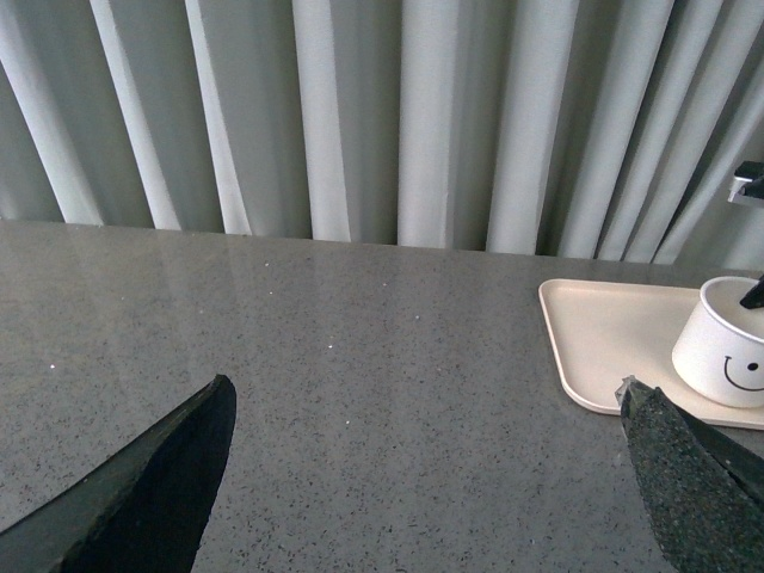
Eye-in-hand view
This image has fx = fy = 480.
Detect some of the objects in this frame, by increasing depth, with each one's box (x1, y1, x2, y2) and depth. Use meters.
1. white smiley mug: [672, 277, 764, 408], 0.399 m
2. beige tray: [540, 279, 764, 430], 0.523 m

